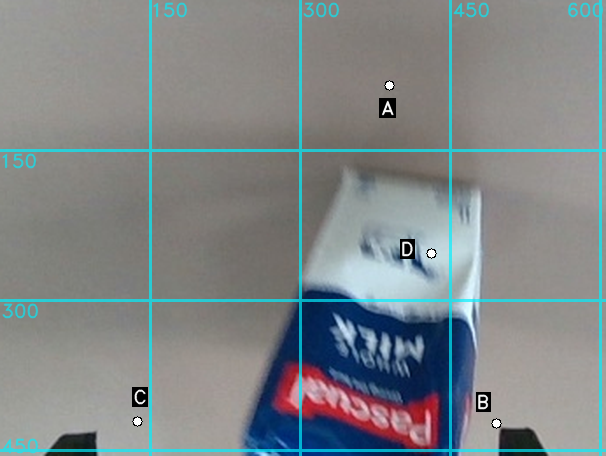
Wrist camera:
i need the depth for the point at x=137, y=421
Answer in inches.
That's 20.0 in.
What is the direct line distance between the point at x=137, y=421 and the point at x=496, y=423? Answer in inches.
Around 10.0 in, point to point.
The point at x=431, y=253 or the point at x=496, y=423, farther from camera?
That's the point at x=496, y=423.
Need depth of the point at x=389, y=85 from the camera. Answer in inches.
Maybe 13.8 in.
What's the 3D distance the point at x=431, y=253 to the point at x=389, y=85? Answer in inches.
Close to 3.6 in.
